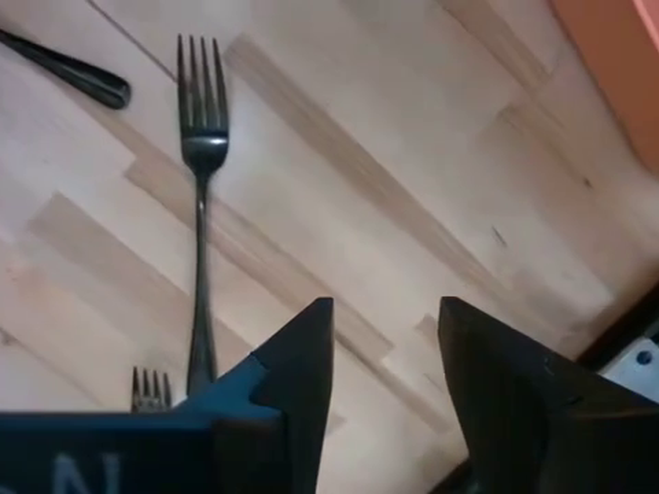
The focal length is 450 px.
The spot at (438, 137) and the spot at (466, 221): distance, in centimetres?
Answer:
Roughly 5.0 centimetres.
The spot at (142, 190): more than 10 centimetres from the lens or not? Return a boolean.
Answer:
True
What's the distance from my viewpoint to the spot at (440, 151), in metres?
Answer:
Roughly 0.247 metres.
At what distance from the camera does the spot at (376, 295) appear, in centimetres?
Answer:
Roughly 26.7 centimetres.
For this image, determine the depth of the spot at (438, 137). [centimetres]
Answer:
Roughly 24.5 centimetres.
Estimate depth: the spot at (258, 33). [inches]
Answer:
Roughly 9.2 inches.
